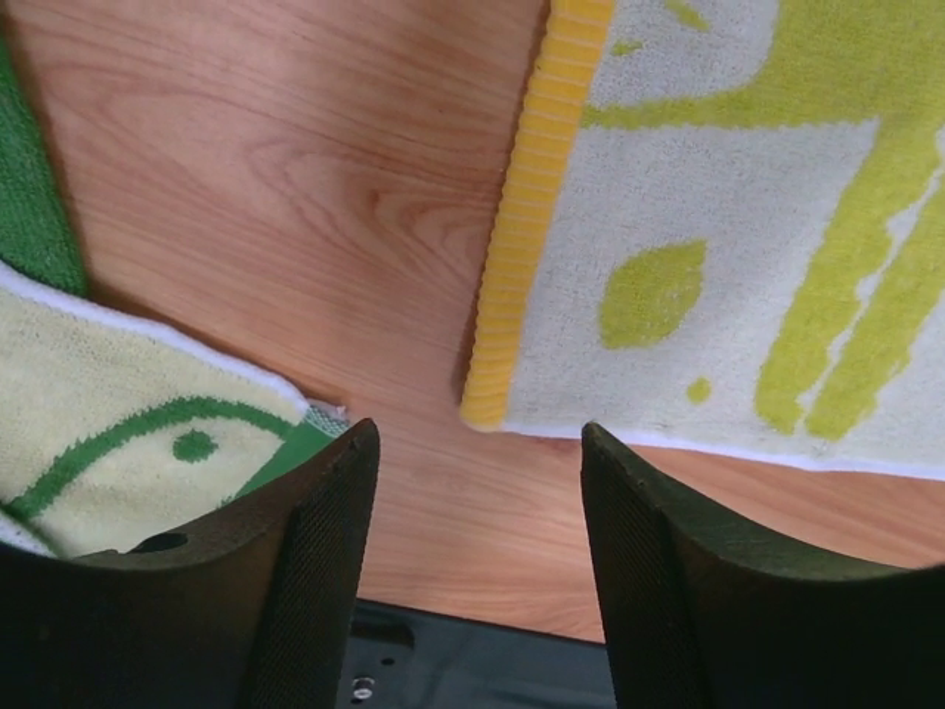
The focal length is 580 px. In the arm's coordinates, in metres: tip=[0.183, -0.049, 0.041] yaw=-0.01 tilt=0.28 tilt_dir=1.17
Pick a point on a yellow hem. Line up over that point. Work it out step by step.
Yellow hem: pixel (576, 36)
Going straight down, the gripper lands at: (466, 359)
Error right in the picture ≈ 0.025 m
Error up in the picture ≈ 0.088 m
Picture right, in the arm's axes = (cos(yaw), sin(yaw)) = (cos(-0.01), sin(-0.01)) = (1.000, -0.010)
Picture up, in the arm's axes = (-sin(yaw), cos(yaw)) = (0.010, 1.000)
Move = error right · picture right + error up · picture up = 0.025 · (1.000, -0.010) + 0.088 · (0.010, 1.000) = (0.026, 0.088) m
Target = tip + move = (0.183, -0.049) + (0.026, 0.088) = (0.209, 0.039) m
Length of the move = √(0.026² + 0.088²) = 0.092 m
Already lined up (within 0.02 m)? 0.092 ≥ 0.02, so no
